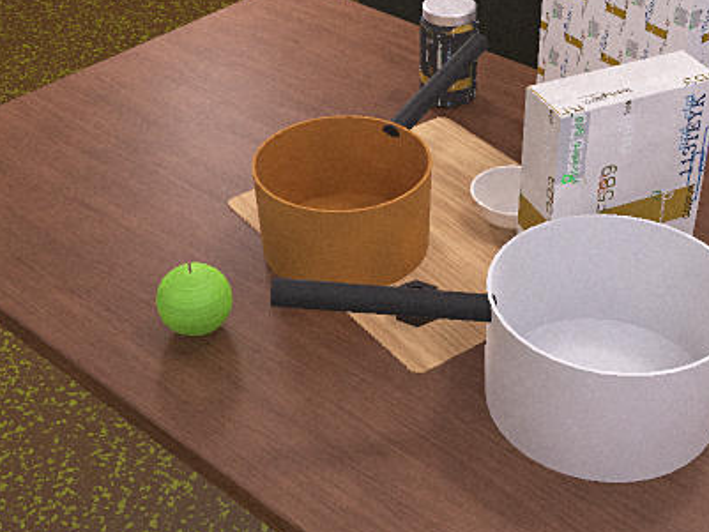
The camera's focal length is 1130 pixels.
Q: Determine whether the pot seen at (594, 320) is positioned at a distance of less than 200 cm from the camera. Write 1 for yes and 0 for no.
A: 1
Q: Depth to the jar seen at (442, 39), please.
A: 126.6 cm
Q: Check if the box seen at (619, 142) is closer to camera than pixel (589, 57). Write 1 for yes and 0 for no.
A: 1
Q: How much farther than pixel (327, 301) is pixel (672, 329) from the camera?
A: 13.1 cm
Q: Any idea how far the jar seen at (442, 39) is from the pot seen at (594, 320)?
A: 41.7 cm
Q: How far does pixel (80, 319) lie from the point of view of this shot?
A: 104.3 cm
